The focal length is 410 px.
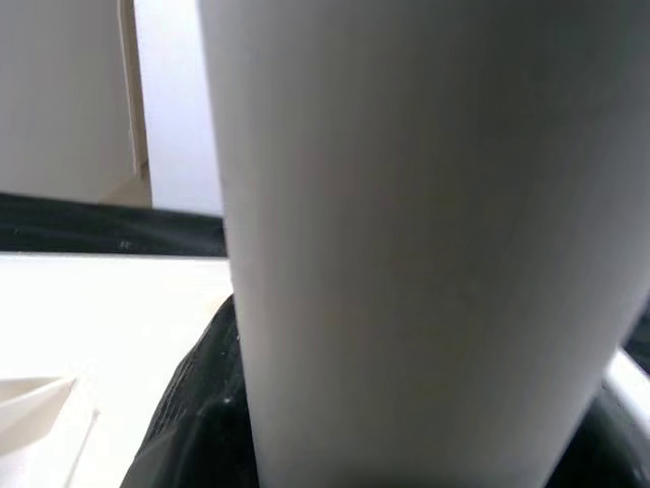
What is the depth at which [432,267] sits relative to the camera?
49mm

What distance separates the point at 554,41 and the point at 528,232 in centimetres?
2.0

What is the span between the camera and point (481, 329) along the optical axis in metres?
0.051

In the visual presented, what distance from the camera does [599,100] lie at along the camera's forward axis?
4.3cm

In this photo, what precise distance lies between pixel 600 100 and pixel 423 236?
0.023 metres

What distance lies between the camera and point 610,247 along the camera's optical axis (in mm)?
50

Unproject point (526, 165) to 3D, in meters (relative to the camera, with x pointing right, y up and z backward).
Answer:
(0.022, 0.008, -0.044)

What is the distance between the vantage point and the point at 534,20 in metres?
0.039

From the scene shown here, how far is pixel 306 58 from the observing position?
4.5 centimetres

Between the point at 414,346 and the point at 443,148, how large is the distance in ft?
0.082

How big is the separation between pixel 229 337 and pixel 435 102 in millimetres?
47

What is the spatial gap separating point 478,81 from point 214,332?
0.054m

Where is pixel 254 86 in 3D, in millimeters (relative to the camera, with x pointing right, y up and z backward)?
(-9, 18, -49)

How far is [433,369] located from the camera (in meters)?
0.054

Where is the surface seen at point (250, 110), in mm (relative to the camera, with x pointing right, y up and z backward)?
(-9, 16, -51)

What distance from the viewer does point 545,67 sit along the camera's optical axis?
0.136ft

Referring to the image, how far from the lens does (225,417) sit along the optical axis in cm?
5.8
